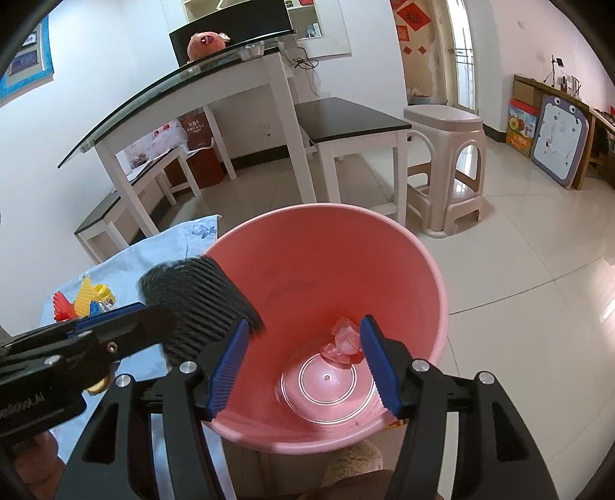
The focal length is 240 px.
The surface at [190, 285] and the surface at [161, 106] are 22.8 inches apart.
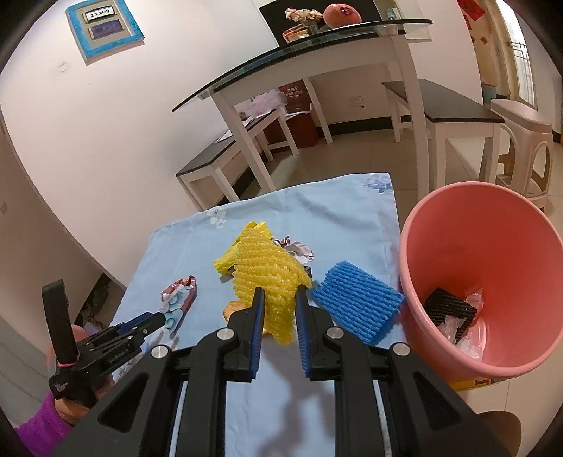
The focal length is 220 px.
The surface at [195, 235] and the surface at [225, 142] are 35.4 inches apart.
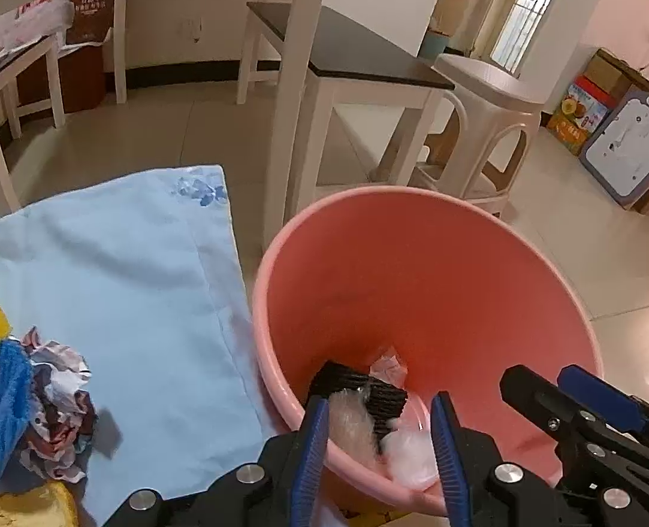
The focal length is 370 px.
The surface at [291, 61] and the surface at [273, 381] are 21.1 inches apart.
